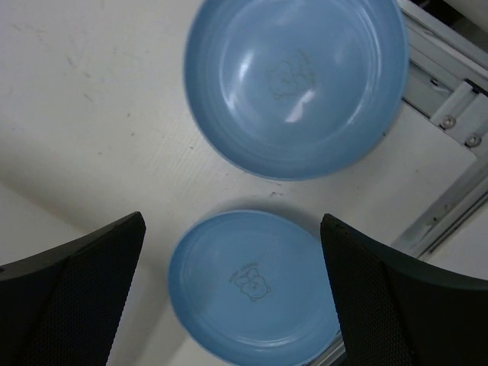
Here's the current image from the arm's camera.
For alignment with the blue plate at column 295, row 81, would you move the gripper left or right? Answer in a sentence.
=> With the gripper as reference, the blue plate at column 295, row 81 sits to the right.
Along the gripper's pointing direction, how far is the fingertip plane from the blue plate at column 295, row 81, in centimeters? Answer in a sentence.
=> The remaining forward travel before the fingers are even with the blue plate at column 295, row 81 is 17.8 cm.
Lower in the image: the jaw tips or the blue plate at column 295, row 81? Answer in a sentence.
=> In the image, the jaw tips appear lower than the blue plate at column 295, row 81.
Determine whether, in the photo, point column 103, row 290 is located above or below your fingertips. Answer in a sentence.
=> In the photo, point column 103, row 290 is below the fingertips.
